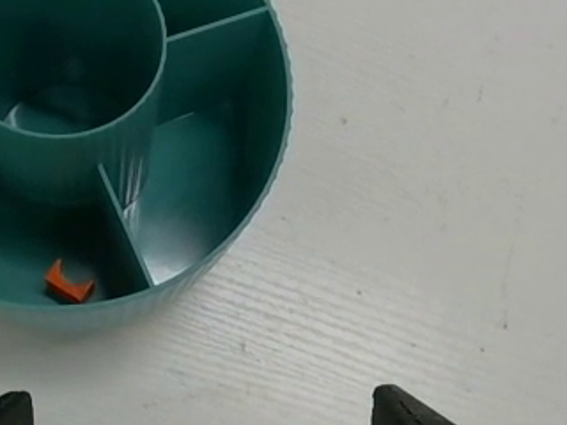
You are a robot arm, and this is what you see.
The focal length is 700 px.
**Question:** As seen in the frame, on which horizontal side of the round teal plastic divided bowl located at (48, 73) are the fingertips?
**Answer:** right

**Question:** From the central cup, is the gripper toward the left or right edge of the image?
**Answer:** right

